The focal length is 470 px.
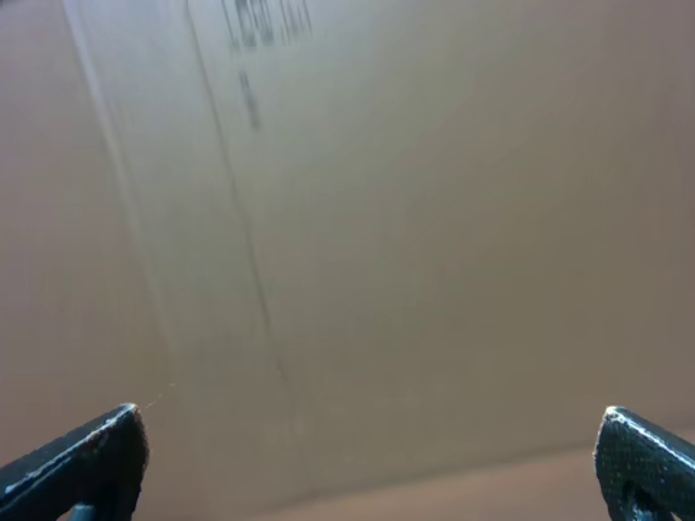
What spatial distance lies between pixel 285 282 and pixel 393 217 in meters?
0.169

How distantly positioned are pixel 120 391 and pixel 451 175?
0.552m

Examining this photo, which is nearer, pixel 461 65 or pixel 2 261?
pixel 461 65

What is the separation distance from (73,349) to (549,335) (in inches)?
26.15

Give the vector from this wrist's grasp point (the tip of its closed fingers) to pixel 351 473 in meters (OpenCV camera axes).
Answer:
(0.002, 0.268, 0.570)

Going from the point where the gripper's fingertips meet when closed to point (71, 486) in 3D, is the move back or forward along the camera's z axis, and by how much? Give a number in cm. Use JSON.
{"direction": "back", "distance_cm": 2.0}

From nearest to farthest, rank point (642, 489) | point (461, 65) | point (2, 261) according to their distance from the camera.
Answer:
point (642, 489), point (461, 65), point (2, 261)

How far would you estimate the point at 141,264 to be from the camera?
25.96 inches

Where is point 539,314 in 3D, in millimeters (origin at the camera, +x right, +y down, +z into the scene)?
(256, 72, 613)

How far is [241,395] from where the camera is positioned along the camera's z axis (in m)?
0.667

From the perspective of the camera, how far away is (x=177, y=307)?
662 millimetres

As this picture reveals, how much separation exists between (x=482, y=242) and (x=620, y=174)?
194mm

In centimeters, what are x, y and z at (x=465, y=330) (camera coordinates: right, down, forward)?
(15.9, 9.4, 62.5)

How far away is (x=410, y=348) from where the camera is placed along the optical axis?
63.6cm

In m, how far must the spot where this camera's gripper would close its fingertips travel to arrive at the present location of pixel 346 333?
0.552

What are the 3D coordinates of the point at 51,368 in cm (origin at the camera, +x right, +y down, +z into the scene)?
(-42.4, 15.5, 69.0)

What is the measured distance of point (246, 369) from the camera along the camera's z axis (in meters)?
0.662

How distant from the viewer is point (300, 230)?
2.077 feet

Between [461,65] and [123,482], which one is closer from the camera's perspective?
[123,482]

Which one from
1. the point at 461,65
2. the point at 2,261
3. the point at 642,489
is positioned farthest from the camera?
the point at 2,261

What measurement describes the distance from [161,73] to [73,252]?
0.275 meters

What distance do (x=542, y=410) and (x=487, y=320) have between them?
14.7cm

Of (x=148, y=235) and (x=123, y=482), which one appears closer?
(x=123, y=482)

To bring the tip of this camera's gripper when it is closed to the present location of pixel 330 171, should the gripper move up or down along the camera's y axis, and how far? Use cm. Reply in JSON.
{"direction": "up", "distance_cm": 15.2}

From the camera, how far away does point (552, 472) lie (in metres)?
0.575

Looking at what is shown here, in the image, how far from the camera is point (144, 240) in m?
0.655

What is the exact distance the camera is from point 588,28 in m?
0.568
